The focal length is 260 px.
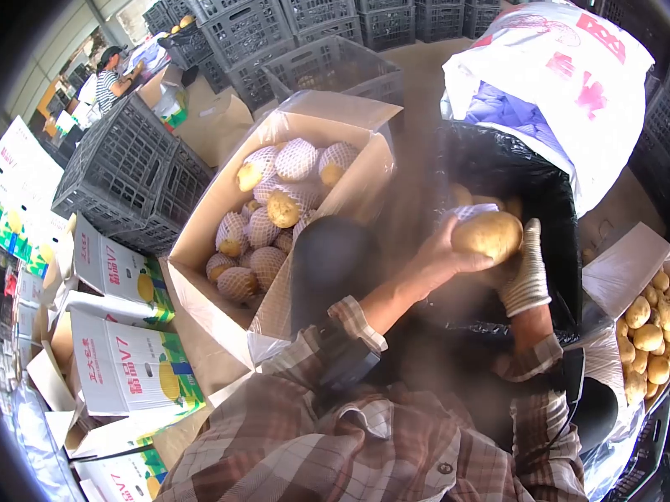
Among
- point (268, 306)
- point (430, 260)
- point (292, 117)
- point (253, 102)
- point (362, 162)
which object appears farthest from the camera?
point (253, 102)

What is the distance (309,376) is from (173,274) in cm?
41.1

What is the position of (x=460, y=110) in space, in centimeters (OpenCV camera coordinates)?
(31.0, -37.1, 53.5)

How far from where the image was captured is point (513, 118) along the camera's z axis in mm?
541

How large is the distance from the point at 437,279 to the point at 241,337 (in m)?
0.329

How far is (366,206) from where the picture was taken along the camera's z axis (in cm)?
51.6

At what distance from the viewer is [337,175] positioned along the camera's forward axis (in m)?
0.538

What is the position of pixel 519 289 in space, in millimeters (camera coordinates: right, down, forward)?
(240, 48, 271)

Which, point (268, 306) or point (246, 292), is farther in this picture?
point (246, 292)

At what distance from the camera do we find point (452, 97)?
520 mm

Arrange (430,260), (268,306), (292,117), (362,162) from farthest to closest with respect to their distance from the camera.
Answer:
(292,117), (362,162), (268,306), (430,260)

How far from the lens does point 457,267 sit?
28.6cm

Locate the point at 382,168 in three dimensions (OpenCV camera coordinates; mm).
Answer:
(94, -171, 506)

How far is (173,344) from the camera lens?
0.748 meters

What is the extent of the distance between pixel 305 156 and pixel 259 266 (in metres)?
0.257

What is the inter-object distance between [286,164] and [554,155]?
64.9cm

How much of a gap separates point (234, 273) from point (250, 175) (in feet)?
0.737

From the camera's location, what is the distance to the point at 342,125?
1.721 feet

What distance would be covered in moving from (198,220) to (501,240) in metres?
0.581

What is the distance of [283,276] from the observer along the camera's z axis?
419 millimetres

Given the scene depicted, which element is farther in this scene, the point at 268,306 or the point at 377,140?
the point at 377,140

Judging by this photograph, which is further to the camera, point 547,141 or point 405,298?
point 547,141

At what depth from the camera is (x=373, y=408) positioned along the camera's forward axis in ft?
0.709
